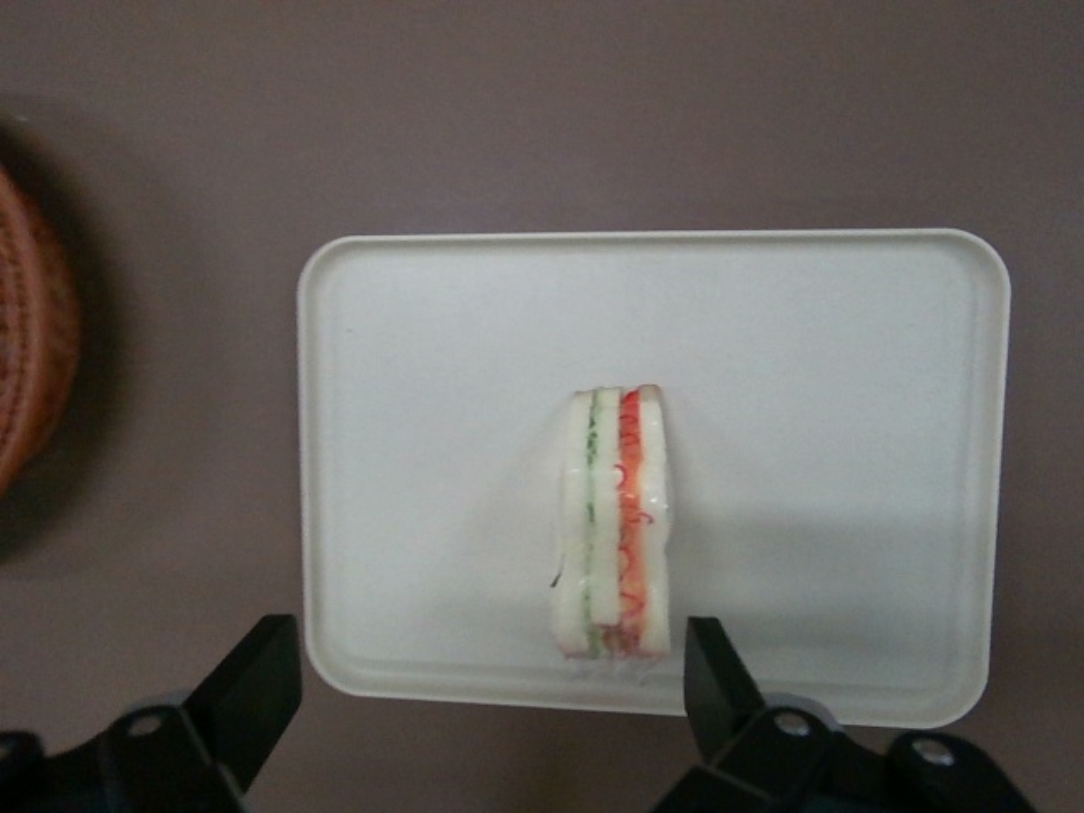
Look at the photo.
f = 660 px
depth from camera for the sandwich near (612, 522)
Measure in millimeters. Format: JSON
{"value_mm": 307}

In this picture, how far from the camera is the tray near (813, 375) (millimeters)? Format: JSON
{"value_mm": 353}

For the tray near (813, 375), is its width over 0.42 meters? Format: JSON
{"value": false}

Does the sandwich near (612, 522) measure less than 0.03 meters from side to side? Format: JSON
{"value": false}

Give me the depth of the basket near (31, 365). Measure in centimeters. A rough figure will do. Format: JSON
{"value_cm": 34}

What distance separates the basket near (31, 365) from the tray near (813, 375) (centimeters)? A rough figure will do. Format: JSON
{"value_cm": 41}

